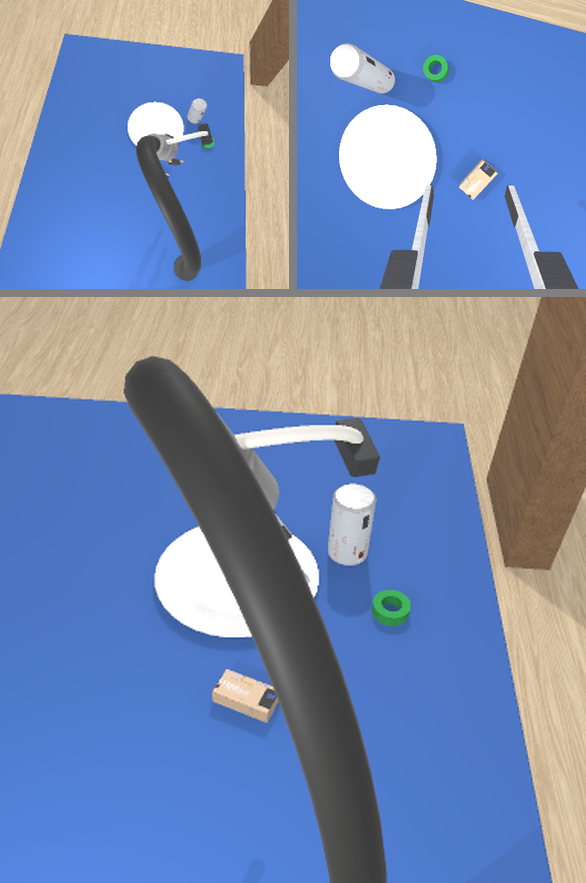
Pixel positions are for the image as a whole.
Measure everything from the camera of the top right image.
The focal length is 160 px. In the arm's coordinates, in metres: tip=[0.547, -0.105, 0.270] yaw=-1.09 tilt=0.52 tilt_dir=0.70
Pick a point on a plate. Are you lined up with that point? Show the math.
Plate: at (387, 157)
Spot straight below the gripper: (474, 151)
Gap right in the image: about -0.217 m
Gap up in the image: about -0.019 m
Image right, in the arm's axes = (cos(yaw), sin(yaw)) = (cos(-1.09), sin(-1.09)) = (0.462, -0.887)
Image up, in the arm's axes = (-sin(yaw), cos(yaw)) = (0.887, 0.462)
Move = gap right * image right + gap up * image up = -0.217 * (0.462, -0.887) + (-0.019) * (0.887, 0.462) = (-0.117, 0.184) m
Goal = tip + move = (0.547, -0.105) + (-0.117, 0.184) = (0.430, 0.079) m
Length of the move = sqrt((-0.117)^2 + 0.184^2) = 0.218 m
Lined up (within 0.02 m)? 0.218 >= 0.02, so no
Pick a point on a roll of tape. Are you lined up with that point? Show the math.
Roll of tape: at (429, 66)
Spot straight below the gripper: (474, 151)
Gap right in the image: about -0.105 m
Gap up in the image: about 0.199 m
Image right, in the arm's axes = (cos(yaw), sin(yaw)) = (cos(-1.09), sin(-1.09)) = (0.462, -0.887)
Image up, in the arm's axes = (-sin(yaw), cos(yaw)) = (0.887, 0.462)
Move = gap right * image right + gap up * image up = -0.105 * (0.462, -0.887) + 0.199 * (0.887, 0.462) = (0.128, 0.185) m
Goal = tip + move = (0.547, -0.105) + (0.128, 0.185) = (0.675, 0.080) m
Length of the move = sqrt(0.128^2 + 0.185^2) = 0.225 m
Lined up (within 0.02 m)? 0.225 >= 0.02, so no
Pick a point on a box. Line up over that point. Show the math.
Box: at (477, 179)
Spot straight below the gripper: (474, 151)
Gap right in the image: about 0.007 m
Gap up in the image: about -0.059 m
Image right, in the arm's axes = (cos(yaw), sin(yaw)) = (cos(-1.09), sin(-1.09)) = (0.462, -0.887)
Image up, in the arm's axes = (-sin(yaw), cos(yaw)) = (0.887, 0.462)
Move = gap right * image right + gap up * image up = 0.007 * (0.462, -0.887) + (-0.059) * (0.887, 0.462) = (-0.049, -0.033) m
Goal = tip + move = (0.547, -0.105) + (-0.049, -0.033) = (0.498, -0.138) m
Length of the move = sqrt((-0.049)^2 + (-0.033)^2) = 0.059 m
Lined up before the move (within 0.02 m)? 0.059 >= 0.02, so no
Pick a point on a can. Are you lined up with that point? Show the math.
Can: at (361, 69)
Spot straight below the gripper: (474, 151)
Gap right in the image: about -0.200 m
Gap up in the image: about 0.159 m
Image right, in the arm's axes = (cos(yaw), sin(yaw)) = (cos(-1.09), sin(-1.09)) = (0.462, -0.887)
Image up, in the arm's axes = (-sin(yaw), cos(yaw)) = (0.887, 0.462)
Move = gap right * image right + gap up * image up = -0.200 * (0.462, -0.887) + 0.159 * (0.887, 0.462) = (0.049, 0.251) m
Goal = tip + move = (0.547, -0.105) + (0.049, 0.251) = (0.596, 0.146) m
Length of the move = sqrt(0.049^2 + 0.251^2) = 0.256 m
Lined up (within 0.02 m)? 0.256 >= 0.02, so no
